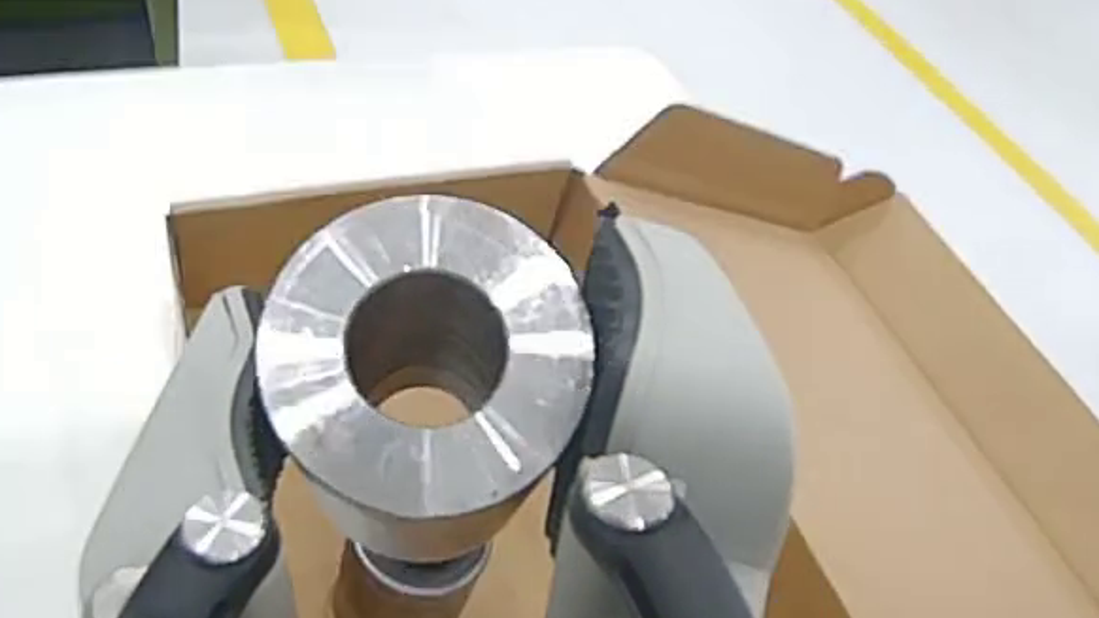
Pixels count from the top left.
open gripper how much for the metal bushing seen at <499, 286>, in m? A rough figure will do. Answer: Best guess: 0.04 m.
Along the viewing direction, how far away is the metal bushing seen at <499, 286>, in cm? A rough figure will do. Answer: The depth is 11 cm.
